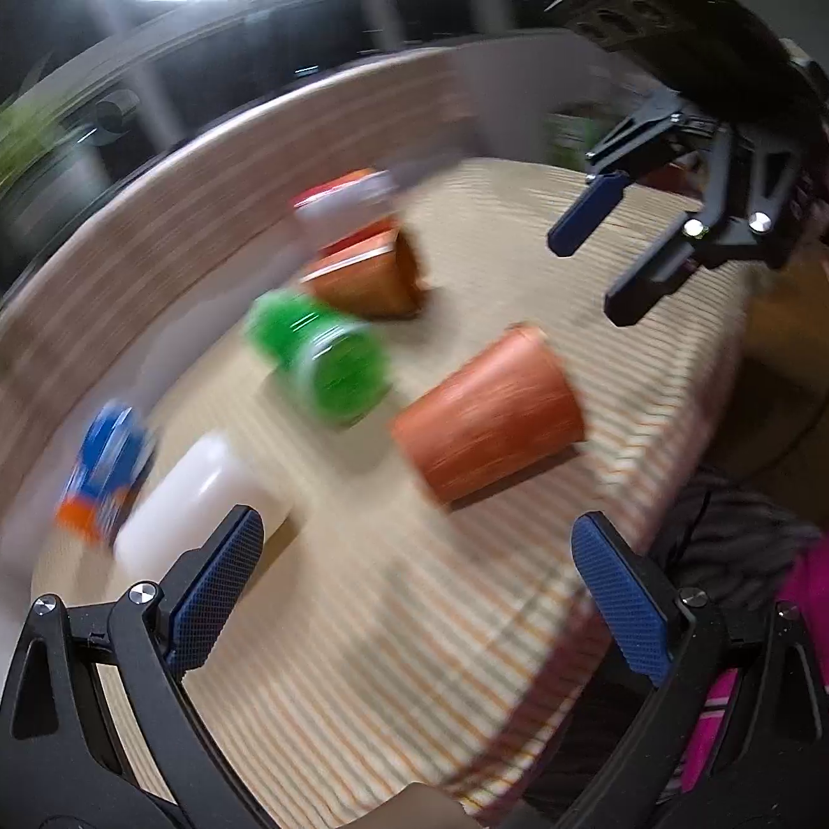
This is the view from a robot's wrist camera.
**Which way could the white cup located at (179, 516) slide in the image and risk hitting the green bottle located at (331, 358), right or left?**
right

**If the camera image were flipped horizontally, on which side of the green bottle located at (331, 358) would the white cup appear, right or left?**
right

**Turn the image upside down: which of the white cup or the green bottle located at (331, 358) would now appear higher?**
the white cup

